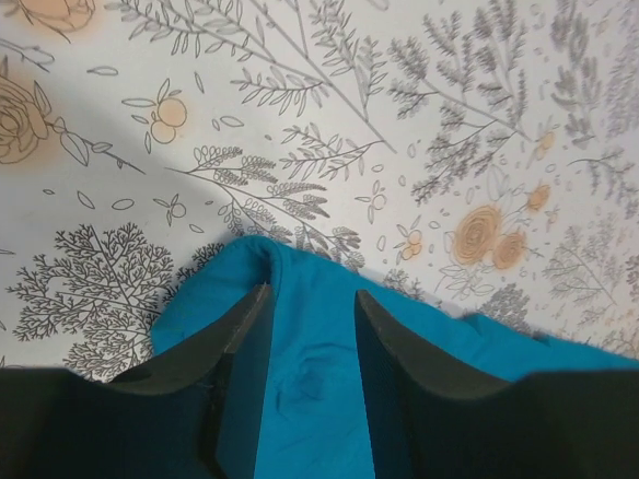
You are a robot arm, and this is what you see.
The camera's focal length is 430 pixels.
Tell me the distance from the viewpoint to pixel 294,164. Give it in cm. 18.2
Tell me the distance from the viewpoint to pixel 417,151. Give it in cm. 21.2
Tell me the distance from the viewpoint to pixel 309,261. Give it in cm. 19.4
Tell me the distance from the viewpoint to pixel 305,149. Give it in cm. 18.1
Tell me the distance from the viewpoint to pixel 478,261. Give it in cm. 27.6
